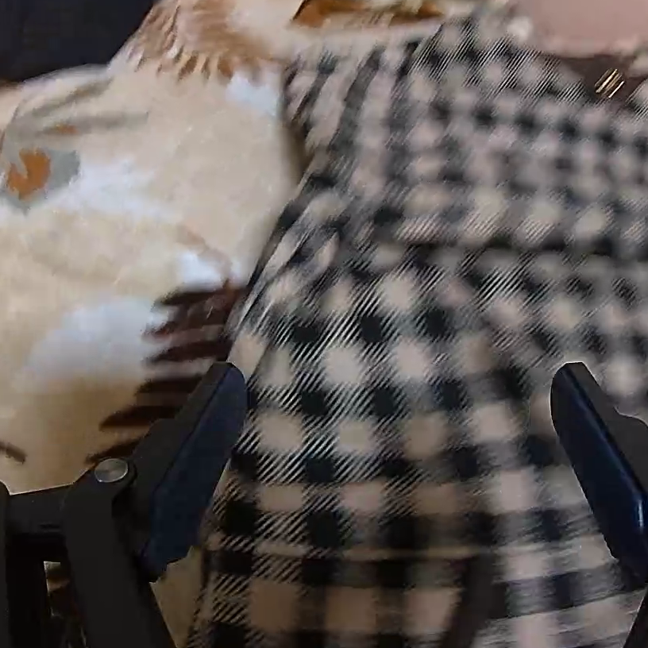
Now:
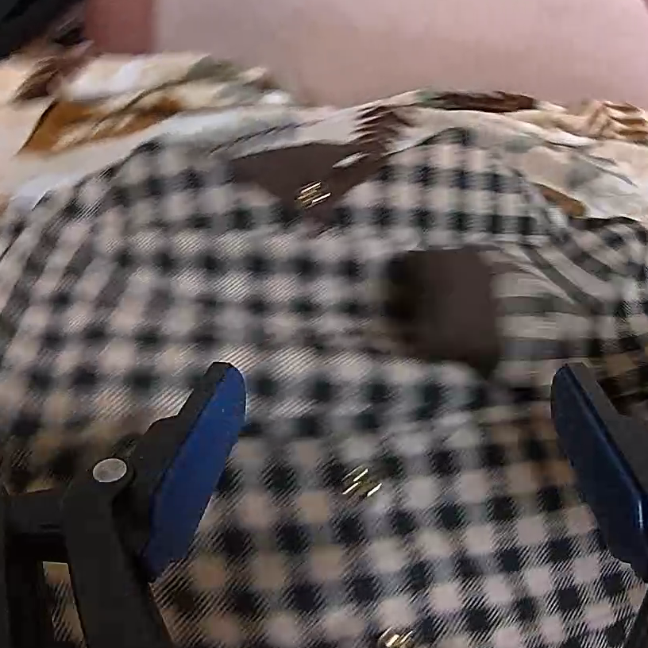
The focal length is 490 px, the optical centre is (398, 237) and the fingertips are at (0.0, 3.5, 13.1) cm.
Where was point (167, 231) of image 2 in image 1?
[484, 93]
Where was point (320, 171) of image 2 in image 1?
[615, 67]
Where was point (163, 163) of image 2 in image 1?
[477, 38]
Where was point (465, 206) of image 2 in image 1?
out of view
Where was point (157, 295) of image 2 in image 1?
[478, 141]
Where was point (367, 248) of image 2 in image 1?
out of view
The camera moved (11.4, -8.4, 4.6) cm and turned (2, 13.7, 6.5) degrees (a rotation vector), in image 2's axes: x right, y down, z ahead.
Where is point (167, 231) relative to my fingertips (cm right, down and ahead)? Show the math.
In image 1: (484, 93)
Lens distortion: too large to triangulate
Estimated depth ~ 27.8 cm
Right of the camera ~ -14.2 cm
Down from the camera ~ -0.4 cm
Offset = (right, down, depth) - fingertips = (-14.2, -0.4, 27.8) - (0.0, 3.5, 13.1) = (-14.2, -3.9, 14.7) cm
Would closing now pinch that exact spot? no
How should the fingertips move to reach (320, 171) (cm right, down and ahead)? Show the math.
In image 1: (615, 67)
Lens distortion: too large to triangulate
Estimated depth ~ 31.6 cm
Right of the camera ~ -5.1 cm
Down from the camera ~ -4.4 cm
Offset = (right, down, depth) - fingertips = (-5.1, -4.4, 31.6) - (0.0, 3.5, 13.1) = (-5.1, -7.9, 18.5) cm
Would closing now pinch that exact spot? no
